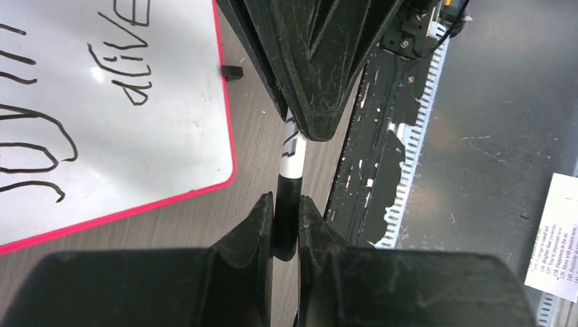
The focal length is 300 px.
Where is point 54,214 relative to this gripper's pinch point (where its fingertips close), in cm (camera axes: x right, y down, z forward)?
(-16.7, 1.8, 6.2)

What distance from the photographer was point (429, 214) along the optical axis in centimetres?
48.6

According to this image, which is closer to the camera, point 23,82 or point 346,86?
point 346,86

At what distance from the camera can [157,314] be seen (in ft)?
0.099

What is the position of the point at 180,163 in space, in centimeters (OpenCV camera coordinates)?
(-11.4, -0.2, 31.1)

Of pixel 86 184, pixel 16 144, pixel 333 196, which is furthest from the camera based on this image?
pixel 333 196

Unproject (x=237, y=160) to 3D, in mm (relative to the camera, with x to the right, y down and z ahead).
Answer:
(-71, -7, 412)

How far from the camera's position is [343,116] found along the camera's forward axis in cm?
44.4

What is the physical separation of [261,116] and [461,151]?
1.122 ft

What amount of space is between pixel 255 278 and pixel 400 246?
46.3 centimetres

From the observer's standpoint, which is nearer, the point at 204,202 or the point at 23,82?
the point at 23,82

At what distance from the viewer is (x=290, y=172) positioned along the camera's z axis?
122 millimetres

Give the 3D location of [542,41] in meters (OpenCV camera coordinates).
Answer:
(0.455, -0.222, 0.523)

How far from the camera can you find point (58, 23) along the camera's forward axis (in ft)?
0.711

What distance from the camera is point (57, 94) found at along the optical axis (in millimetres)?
215

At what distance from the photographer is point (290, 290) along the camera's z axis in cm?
44.1

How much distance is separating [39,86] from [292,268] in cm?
36.3

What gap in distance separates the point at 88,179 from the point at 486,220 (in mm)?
588

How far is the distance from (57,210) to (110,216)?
0.127 ft

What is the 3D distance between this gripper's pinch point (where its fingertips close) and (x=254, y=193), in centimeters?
27.6

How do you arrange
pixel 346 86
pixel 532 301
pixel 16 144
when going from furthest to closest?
1. pixel 532 301
2. pixel 16 144
3. pixel 346 86

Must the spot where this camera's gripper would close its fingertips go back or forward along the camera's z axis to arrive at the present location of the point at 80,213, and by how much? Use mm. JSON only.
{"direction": "forward", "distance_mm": 76}

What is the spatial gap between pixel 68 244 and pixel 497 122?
0.681 metres

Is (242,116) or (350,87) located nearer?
(350,87)

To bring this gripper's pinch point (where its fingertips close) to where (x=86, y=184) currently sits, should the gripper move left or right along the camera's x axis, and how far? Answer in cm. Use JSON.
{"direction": "left", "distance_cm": 15.7}

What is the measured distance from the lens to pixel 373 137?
1.498 feet

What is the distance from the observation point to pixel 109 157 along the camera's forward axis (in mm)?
246
